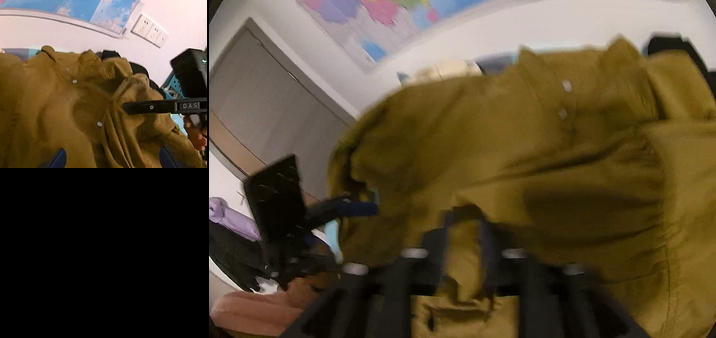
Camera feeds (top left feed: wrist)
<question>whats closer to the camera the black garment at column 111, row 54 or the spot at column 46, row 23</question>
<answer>spot at column 46, row 23</answer>
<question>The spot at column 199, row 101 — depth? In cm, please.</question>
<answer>14.7</answer>
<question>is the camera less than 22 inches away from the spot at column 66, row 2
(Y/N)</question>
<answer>Y</answer>
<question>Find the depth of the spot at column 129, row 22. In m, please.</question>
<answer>0.452</answer>
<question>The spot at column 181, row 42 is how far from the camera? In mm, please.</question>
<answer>718</answer>
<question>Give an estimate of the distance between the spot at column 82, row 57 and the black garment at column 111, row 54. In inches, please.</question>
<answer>3.9</answer>
